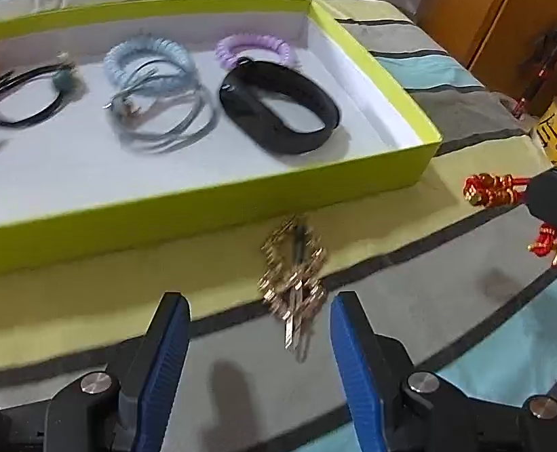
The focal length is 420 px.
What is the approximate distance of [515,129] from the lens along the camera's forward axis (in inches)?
11.24

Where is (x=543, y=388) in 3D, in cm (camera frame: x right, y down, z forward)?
(12.6, 8.0, 15.8)

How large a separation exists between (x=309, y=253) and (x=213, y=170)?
0.06 meters

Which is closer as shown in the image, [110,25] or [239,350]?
[239,350]

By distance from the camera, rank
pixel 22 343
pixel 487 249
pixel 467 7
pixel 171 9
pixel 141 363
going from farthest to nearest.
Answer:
pixel 467 7 → pixel 171 9 → pixel 487 249 → pixel 22 343 → pixel 141 363

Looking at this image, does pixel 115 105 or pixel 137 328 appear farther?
pixel 115 105

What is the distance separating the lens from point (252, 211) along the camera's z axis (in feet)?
0.55

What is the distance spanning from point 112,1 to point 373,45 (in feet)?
0.70

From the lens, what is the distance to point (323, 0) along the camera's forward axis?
0.34m

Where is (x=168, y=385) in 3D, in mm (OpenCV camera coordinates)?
(-25, 38, 91)

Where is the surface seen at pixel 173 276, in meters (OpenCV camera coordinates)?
(-0.040, 0.020, 0.157)

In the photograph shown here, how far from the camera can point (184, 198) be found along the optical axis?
14.3 centimetres

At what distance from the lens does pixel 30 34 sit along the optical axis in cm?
19.5

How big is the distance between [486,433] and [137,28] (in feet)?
0.86

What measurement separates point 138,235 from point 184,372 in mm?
54

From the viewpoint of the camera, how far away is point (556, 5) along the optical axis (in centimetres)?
68.8

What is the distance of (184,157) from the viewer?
0.19m

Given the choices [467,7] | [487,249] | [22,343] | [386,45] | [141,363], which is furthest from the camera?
[467,7]

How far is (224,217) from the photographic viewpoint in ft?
0.54

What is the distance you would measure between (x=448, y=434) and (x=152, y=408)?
0.06 meters

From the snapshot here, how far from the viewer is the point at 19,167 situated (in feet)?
0.54

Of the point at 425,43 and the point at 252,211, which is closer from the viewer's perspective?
the point at 252,211

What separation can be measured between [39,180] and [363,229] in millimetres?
151
